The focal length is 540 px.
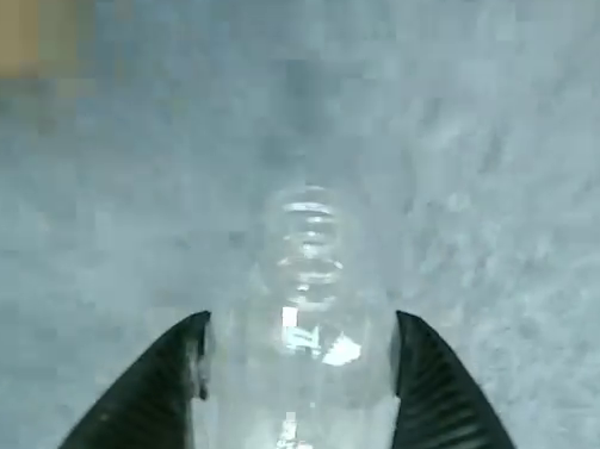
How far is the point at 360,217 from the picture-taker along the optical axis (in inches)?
7.05

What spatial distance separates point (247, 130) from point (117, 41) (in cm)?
4.5

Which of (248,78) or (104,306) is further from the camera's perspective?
(104,306)

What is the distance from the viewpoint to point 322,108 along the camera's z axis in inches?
6.56

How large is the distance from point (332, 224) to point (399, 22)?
65 mm

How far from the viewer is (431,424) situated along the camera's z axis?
0.091 meters

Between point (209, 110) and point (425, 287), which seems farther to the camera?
point (425, 287)

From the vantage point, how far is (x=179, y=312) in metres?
0.193

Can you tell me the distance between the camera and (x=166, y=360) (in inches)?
4.06

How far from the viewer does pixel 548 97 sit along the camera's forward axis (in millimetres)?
164

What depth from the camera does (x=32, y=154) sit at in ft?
0.569

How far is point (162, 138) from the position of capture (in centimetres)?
17.1

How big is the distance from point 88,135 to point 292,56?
6.8 cm

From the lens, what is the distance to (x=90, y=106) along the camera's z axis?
16.7 cm

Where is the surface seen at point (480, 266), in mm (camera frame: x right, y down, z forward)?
(63, 15, 185)

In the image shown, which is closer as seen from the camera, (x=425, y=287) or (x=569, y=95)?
(x=569, y=95)

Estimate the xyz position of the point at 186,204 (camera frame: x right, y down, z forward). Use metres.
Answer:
(-0.037, -0.007, 0.178)

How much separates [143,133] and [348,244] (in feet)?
0.244

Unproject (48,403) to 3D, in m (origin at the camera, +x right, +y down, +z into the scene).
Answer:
(-0.095, 0.067, 0.206)

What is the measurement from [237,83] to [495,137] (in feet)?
0.270

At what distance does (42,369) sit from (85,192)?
0.073 metres
